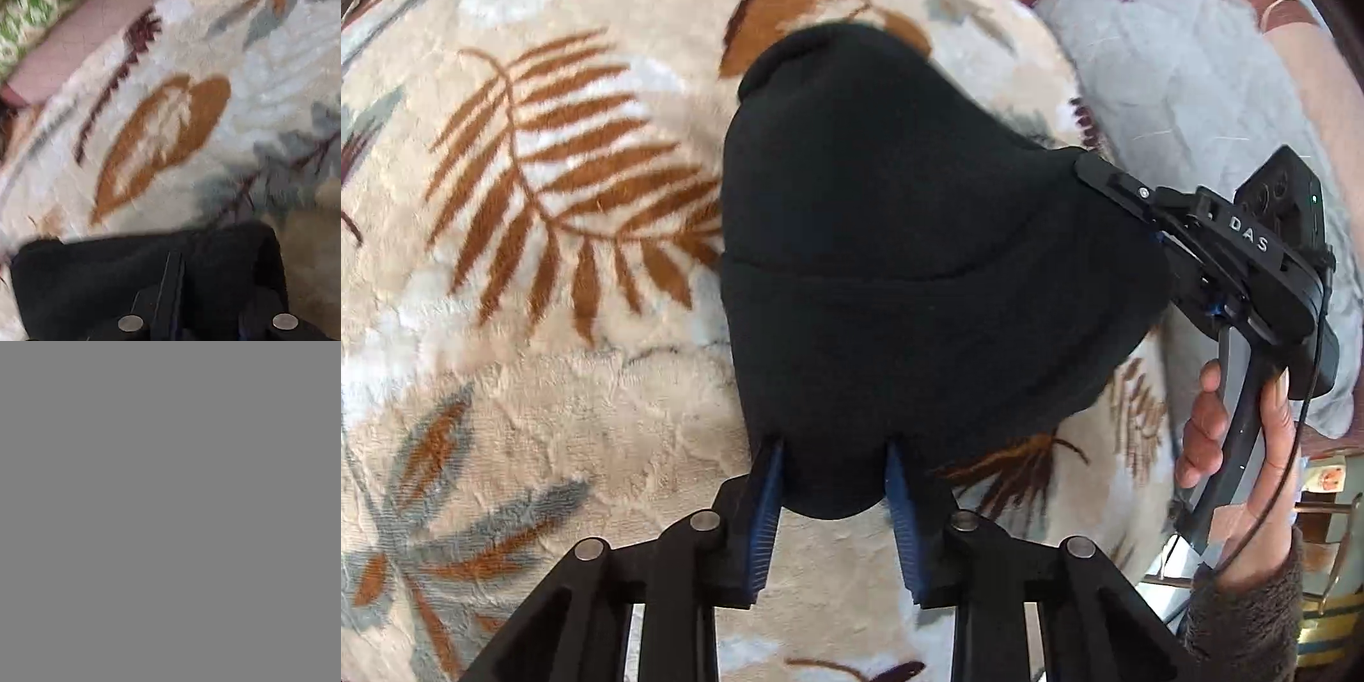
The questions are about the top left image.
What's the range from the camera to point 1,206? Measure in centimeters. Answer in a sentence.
In camera coordinates, point 1,206 has a depth of 46.2 centimeters.

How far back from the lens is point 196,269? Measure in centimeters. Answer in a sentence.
The distance between the lens and point 196,269 is 11.7 centimeters.

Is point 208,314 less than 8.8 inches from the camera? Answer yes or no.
yes

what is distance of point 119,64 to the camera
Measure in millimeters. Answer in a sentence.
Point 119,64 lies at roughly 390 millimeters from the camera.

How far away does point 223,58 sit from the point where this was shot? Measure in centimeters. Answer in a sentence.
From where the picture was taken, point 223,58 is about 25.5 centimeters away.

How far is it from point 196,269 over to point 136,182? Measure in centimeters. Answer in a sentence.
Measured point to point, point 196,269 and point 136,182 are 14.6 centimeters apart.

